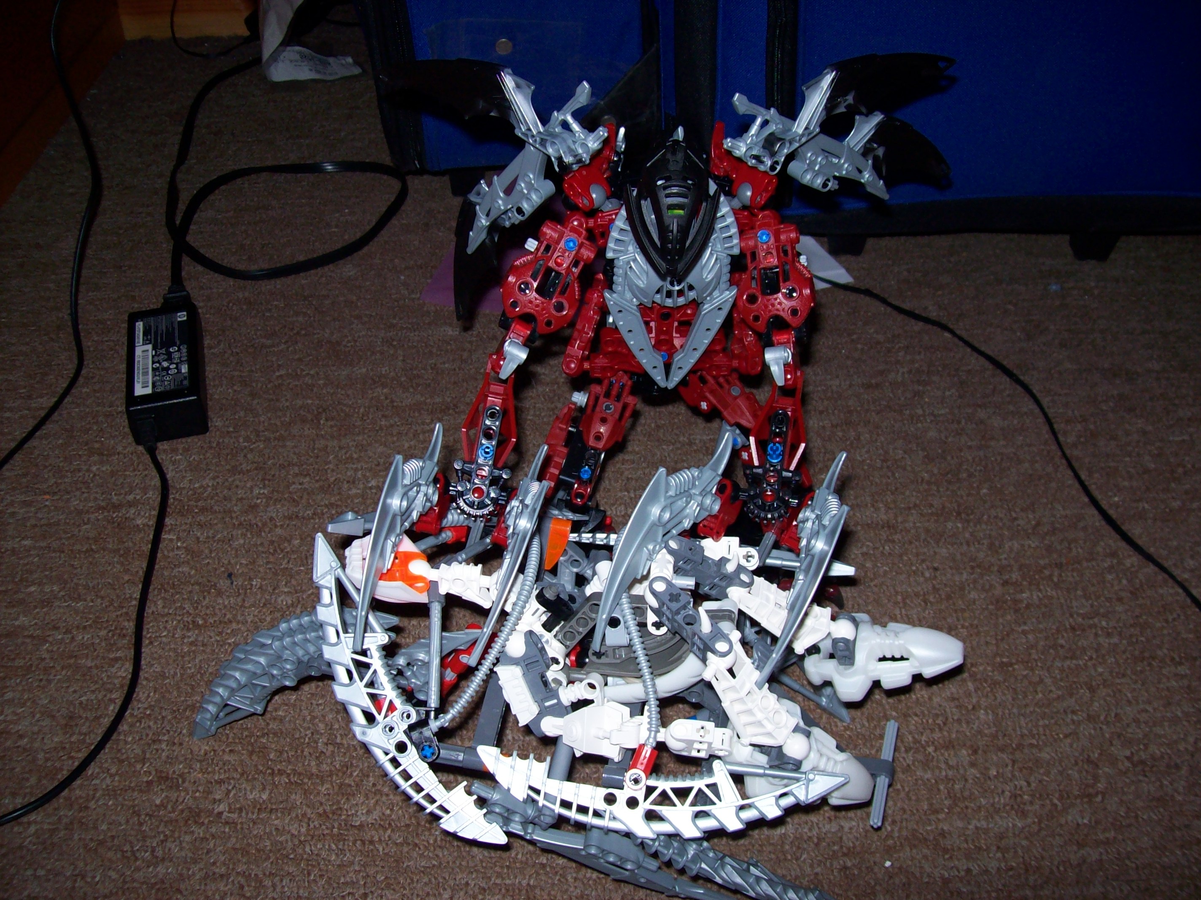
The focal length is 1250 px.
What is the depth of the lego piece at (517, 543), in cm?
48.8
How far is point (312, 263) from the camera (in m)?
0.960
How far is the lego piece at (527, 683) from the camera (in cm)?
46.8
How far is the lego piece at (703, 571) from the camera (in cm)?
52.2
